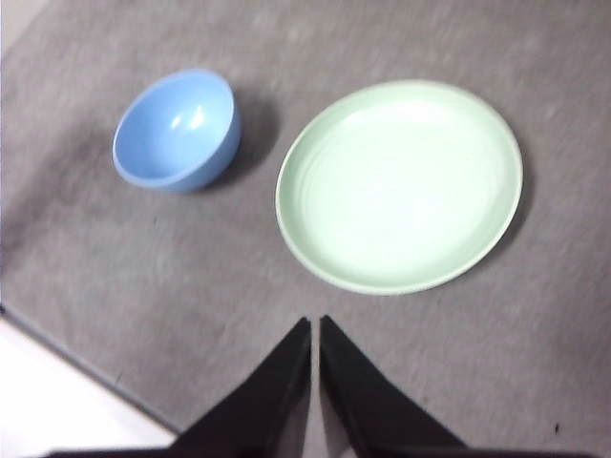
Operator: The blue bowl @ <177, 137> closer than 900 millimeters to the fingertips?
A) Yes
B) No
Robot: A)
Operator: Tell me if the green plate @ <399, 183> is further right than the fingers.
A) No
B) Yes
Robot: B)
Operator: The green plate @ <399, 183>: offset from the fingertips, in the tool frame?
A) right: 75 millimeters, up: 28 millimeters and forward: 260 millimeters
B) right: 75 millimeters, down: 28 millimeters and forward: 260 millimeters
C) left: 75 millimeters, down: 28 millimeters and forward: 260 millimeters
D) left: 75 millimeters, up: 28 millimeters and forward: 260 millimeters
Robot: B)
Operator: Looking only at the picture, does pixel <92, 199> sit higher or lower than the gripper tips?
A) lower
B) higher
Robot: B)
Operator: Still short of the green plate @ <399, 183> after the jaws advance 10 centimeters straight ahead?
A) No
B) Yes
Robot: B)
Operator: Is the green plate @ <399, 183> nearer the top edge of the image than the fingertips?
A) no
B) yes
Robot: B)
